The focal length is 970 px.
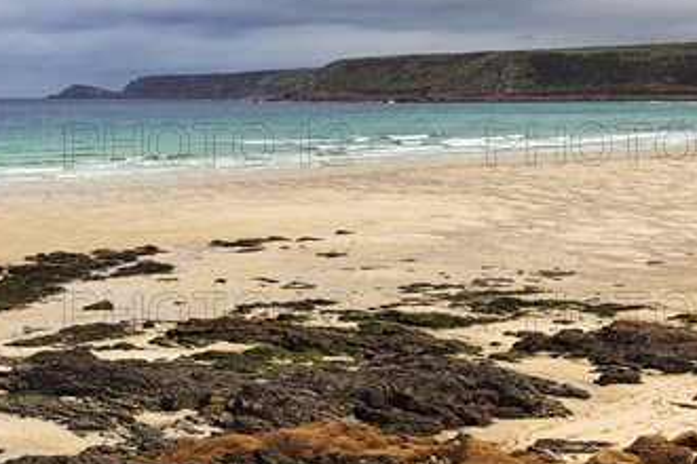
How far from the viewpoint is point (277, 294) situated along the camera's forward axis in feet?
61.1

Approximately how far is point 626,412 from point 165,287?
1046 cm

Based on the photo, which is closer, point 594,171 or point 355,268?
point 355,268

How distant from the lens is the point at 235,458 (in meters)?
9.26

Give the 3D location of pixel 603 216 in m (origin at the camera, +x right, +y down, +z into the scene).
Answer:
(7.65, -0.49, 29.97)

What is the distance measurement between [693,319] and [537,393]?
563 centimetres

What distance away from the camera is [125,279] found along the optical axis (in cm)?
2010

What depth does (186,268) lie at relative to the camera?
69.8 feet

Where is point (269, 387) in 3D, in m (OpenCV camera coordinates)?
(-0.95, 1.85, 11.57)

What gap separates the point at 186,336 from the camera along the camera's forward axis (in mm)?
14794

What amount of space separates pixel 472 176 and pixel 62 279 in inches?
1087

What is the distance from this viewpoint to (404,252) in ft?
77.5

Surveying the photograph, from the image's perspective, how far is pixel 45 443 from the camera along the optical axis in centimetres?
1006

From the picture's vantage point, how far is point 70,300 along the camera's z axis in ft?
59.1

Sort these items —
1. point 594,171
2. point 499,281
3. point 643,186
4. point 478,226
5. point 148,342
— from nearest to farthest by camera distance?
1. point 148,342
2. point 499,281
3. point 478,226
4. point 643,186
5. point 594,171

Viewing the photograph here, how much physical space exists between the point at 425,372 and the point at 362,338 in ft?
8.33

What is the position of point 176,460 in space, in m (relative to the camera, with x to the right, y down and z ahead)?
(-1.65, 2.20, 9.25)

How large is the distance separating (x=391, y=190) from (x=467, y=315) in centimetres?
2155

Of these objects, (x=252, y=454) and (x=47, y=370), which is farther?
(x=47, y=370)

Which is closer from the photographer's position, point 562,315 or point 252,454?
point 252,454

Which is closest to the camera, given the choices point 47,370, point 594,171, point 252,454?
point 252,454

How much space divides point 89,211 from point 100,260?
9.69 metres

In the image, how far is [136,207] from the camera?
32.3 meters
